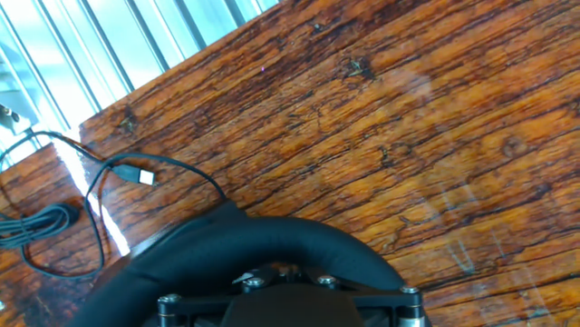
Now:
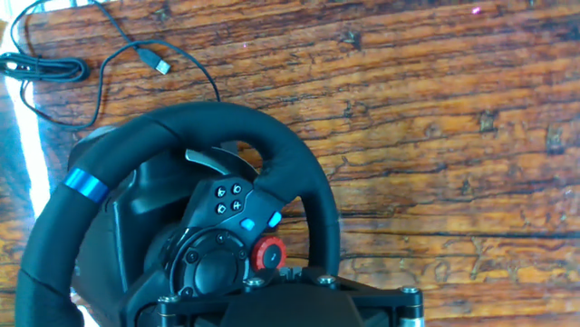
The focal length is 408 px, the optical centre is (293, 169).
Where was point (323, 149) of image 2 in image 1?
[372, 214]
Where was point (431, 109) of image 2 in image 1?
[501, 119]
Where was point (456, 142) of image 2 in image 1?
[552, 150]
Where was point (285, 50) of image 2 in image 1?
[280, 113]
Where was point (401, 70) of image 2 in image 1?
[439, 84]
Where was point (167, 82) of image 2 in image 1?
[162, 197]
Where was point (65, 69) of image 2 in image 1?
[51, 220]
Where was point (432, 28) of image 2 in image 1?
[464, 13]
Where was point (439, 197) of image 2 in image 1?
[554, 229]
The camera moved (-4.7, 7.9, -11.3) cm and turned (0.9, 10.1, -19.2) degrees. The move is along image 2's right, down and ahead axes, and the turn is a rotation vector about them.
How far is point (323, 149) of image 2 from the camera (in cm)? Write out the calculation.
Same point in image 1: (372, 214)
Lens distortion: small
With the camera's turn undone = (372, 214) rotated by (-0.9, -10.1, 19.2) degrees = (281, 231)
Parallax in y = 231 - 149 = 82 px
Pixels from centre = 231 - 169 = 62 px
Depth = (focal length × move down - pixels from centre × move ahead) / parallax = (408 × 7.9 - 62 × (-11.3)) / 82 = (3223.2 - (-700.6)) / 82 = 3923.8 / 82 = 47.9 cm
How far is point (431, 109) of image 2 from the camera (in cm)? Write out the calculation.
Same point in image 1: (501, 119)
Lens distortion: small
With the camera's turn undone = (501, 119) rotated by (-0.9, -10.1, 19.2) degrees = (421, 183)
Parallax in y = 183 - 109 = 74 px
Pixels from centre = 183 - 169 = 14 px
Depth = (focal length × move down - pixels from centre × move ahead) / parallax = (408 × 7.9 - 14 × (-11.3)) / 74 = (3223.2 - (-158.2)) / 74 = 3381.4 / 74 = 45.7 cm
